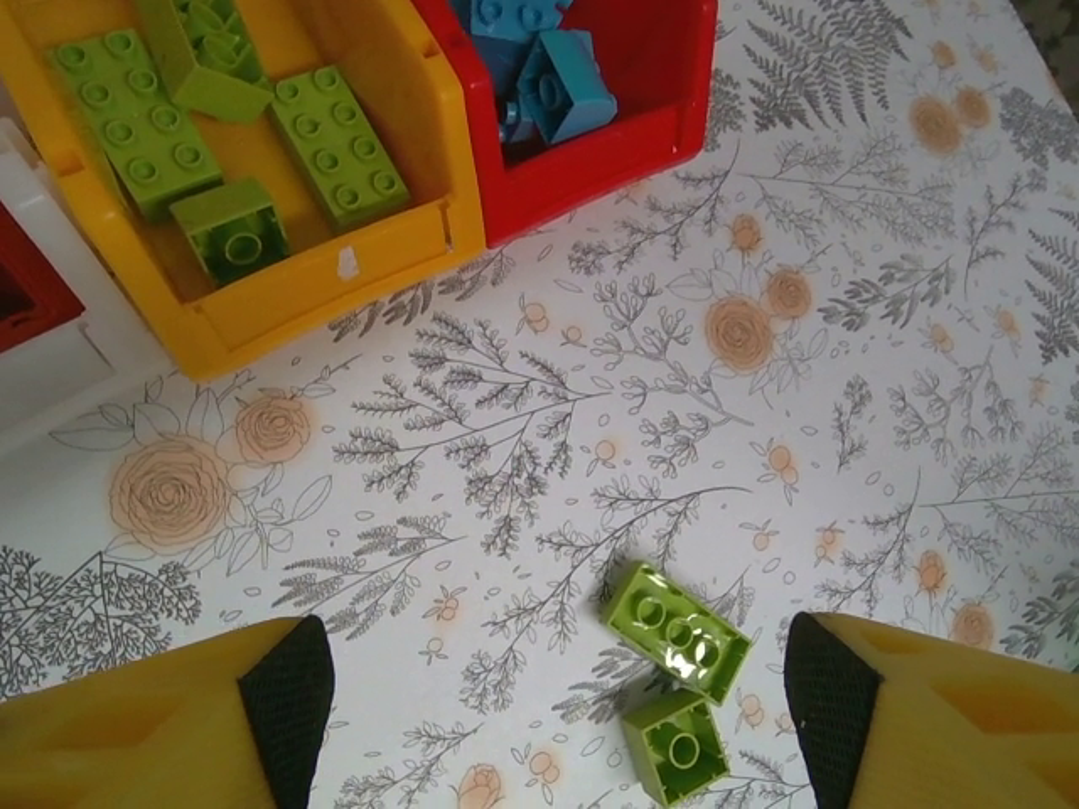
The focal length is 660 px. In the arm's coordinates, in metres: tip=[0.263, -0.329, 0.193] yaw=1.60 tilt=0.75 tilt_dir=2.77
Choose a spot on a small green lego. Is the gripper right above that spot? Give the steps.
Small green lego: at (675, 745)
Spot straight below the gripper: (402, 593)
Error right in the image ≈ 0.110 m
Error up in the image ≈ -0.063 m
Image right, in the arm's axes = (cos(yaw), sin(yaw)) = (cos(1.60), sin(1.60)) = (-0.029, 1.000)
Image up, in the arm's axes = (-sin(yaw), cos(yaw)) = (-1.000, -0.029)
Move = error right * image right + error up * image up = 0.110 * (-0.029, 1.000) + (-0.063) * (-1.000, -0.029) = (0.060, 0.112) m
Goal = tip + move = (0.263, -0.329) + (0.060, 0.112) = (0.323, -0.217) m
Length of the move = sqrt(0.060^2 + 0.112^2) = 0.127 m
Lined up (within 0.02 m)? 0.127 >= 0.02, so no
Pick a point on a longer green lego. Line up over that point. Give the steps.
Longer green lego: at (675, 627)
Spot straight below the gripper: (402, 593)
Error right in the image ≈ 0.116 m
Error up in the image ≈ -0.018 m
Image right, in the arm's axes = (cos(yaw), sin(yaw)) = (cos(1.60), sin(1.60)) = (-0.029, 1.000)
Image up, in the arm's axes = (-sin(yaw), cos(yaw)) = (-1.000, -0.029)
Move = error right * image right + error up * image up = 0.116 * (-0.029, 1.000) + (-0.018) * (-1.000, -0.029) = (0.015, 0.117) m
Goal = tip + move = (0.263, -0.329) + (0.015, 0.117) = (0.278, -0.212) m
Length of the move = sqrt(0.015^2 + 0.117^2) = 0.118 m
Already lined up (within 0.02 m)? 0.118 >= 0.02, so no
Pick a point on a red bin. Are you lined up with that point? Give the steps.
Red bin: at (590, 162)
Spot straight below the gripper: (402, 593)
Error right in the image ≈ 0.066 m
Error up in the image ≈ 0.172 m
Image right, in the arm's axes = (cos(yaw), sin(yaw)) = (cos(1.60), sin(1.60)) = (-0.029, 1.000)
Image up, in the arm's axes = (-sin(yaw), cos(yaw)) = (-1.000, -0.029)
Move = error right * image right + error up * image up = 0.066 * (-0.029, 1.000) + 0.172 * (-1.000, -0.029) = (-0.174, 0.061) m
Goal = tip + move = (0.263, -0.329) + (-0.174, 0.061) = (0.089, -0.268) m
Length of the move = sqrt((-0.174)^2 + 0.061^2) = 0.184 m
Lined up (within 0.02 m)? 0.184 >= 0.02, so no
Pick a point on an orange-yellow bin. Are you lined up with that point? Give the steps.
Orange-yellow bin: at (338, 278)
Spot straight below the gripper: (402, 593)
Error right in the image ≈ -0.031 m
Error up in the image ≈ 0.111 m
Image right, in the arm's axes = (cos(yaw), sin(yaw)) = (cos(1.60), sin(1.60)) = (-0.029, 1.000)
Image up, in the arm's axes = (-sin(yaw), cos(yaw)) = (-1.000, -0.029)
Move = error right * image right + error up * image up = -0.031 * (-0.029, 1.000) + 0.111 * (-1.000, -0.029) = (-0.110, -0.034) m
Goal = tip + move = (0.263, -0.329) + (-0.110, -0.034) = (0.153, -0.363) m
Length of the move = sqrt((-0.110)^2 + (-0.034)^2) = 0.115 m
Lined up (within 0.02 m)? 0.115 >= 0.02, so no
